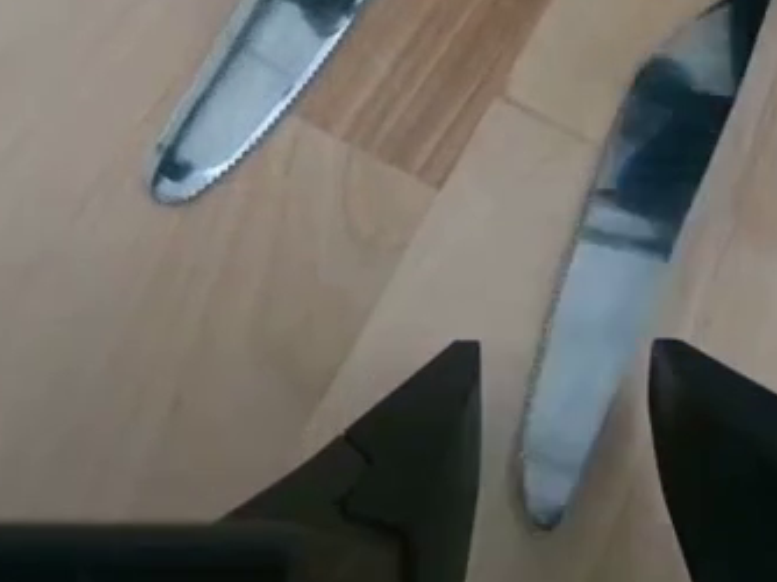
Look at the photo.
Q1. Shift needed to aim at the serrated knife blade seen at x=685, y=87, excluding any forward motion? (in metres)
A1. 0.025 metres to the right, 0.033 metres up

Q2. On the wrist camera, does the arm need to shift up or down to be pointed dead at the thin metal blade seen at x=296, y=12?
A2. up

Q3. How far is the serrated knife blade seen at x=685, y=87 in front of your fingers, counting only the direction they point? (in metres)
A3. 0.041 metres

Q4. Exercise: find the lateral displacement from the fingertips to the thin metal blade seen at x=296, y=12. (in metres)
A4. 0.044 metres to the left

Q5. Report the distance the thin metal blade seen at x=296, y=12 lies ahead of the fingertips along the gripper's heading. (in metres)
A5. 0.037 metres

